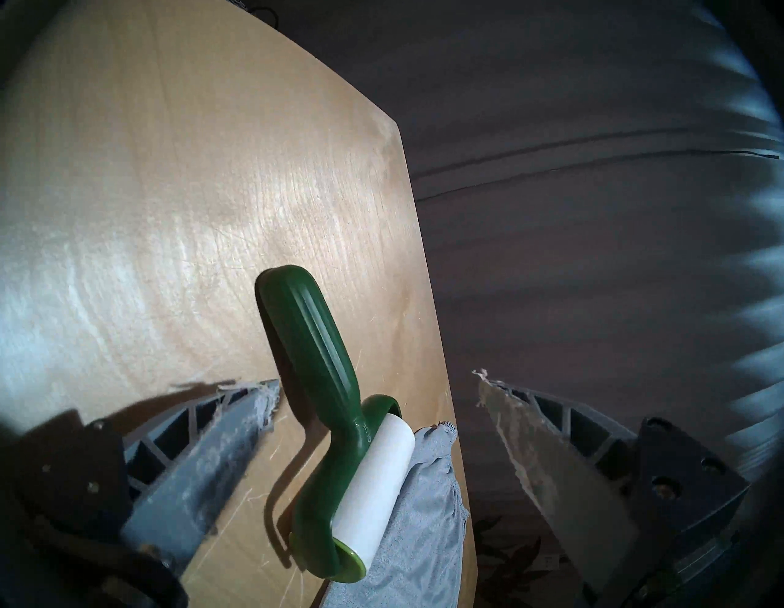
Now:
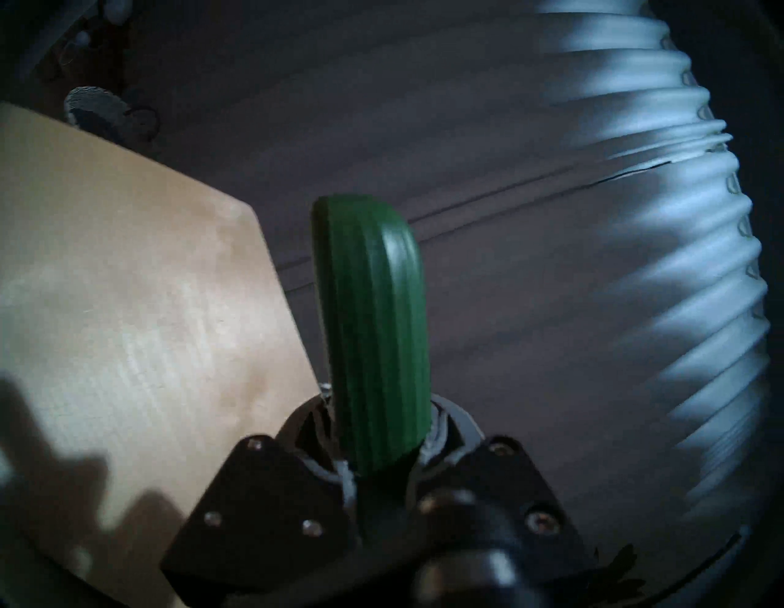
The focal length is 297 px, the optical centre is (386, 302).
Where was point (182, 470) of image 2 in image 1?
[373, 361]
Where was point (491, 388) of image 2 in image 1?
[573, 336]
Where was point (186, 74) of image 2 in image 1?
out of view
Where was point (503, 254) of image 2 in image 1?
[620, 202]
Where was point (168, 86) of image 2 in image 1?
out of view
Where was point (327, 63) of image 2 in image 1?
out of view
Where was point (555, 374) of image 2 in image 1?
[639, 336]
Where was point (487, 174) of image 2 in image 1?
[618, 114]
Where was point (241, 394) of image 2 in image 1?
[399, 304]
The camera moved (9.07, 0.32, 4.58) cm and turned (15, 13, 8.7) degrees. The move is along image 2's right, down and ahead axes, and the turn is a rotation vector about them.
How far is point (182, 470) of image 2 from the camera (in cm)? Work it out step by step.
Match in image 1: (373, 361)
Lens distortion: too large to triangulate
Depth ≈ 18.7 cm
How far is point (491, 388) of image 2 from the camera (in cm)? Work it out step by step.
Match in image 1: (573, 336)
Lens distortion: too large to triangulate
Depth ≈ 112.8 cm
